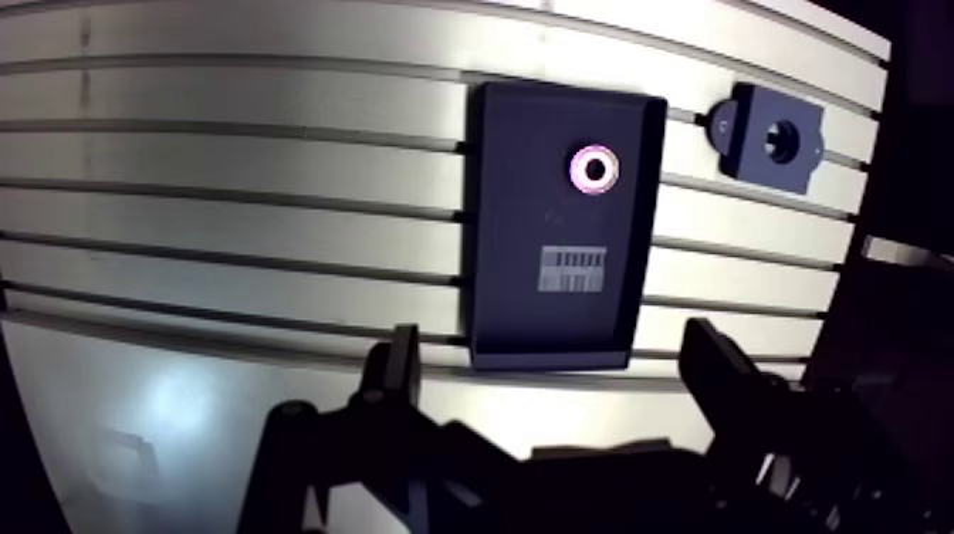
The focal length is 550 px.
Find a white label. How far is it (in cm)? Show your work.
Position in the image: (571, 264)
Opposite edges: (572, 247), (572, 291)
Size in pixels = 291 - 247 = 44 px
True size: about 3.4 cm
Distance = focal length * true size / size in pixels = 550 * 3.4 / 44 = 42.5 cm
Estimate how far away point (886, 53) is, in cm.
35.1
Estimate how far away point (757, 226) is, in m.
0.407
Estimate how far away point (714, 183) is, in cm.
39.9
